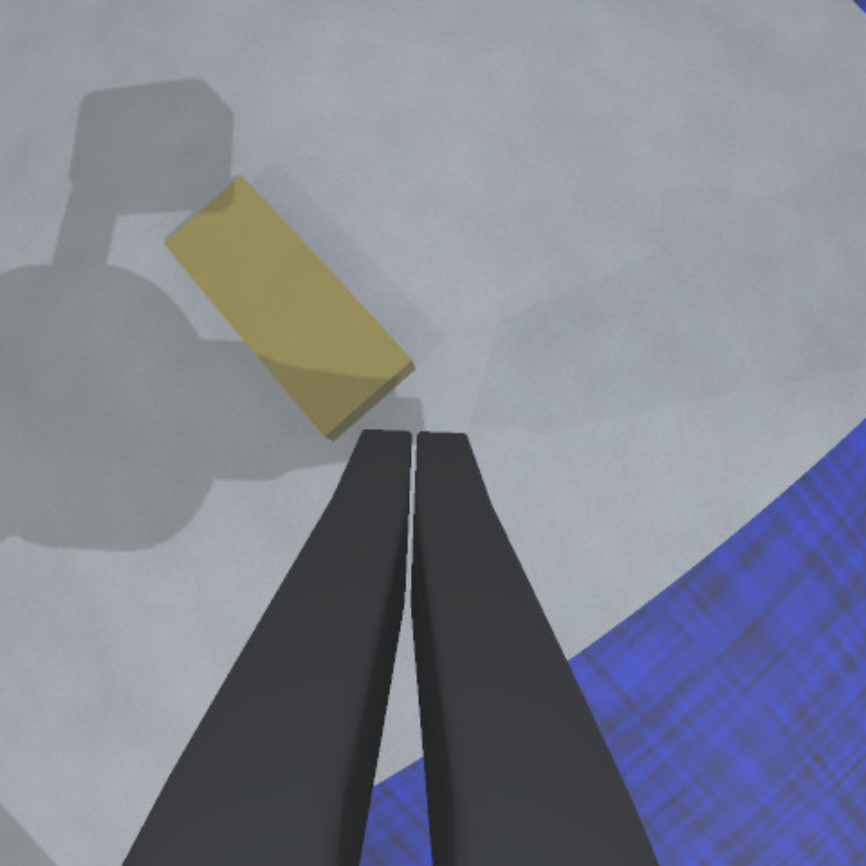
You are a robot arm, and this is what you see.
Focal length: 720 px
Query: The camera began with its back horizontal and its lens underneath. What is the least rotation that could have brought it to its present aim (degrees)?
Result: 8°
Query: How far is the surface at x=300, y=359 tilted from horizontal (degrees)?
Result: 0°
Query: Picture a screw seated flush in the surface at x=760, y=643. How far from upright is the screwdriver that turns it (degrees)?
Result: 0°
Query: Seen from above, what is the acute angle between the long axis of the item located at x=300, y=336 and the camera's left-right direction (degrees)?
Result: 49°
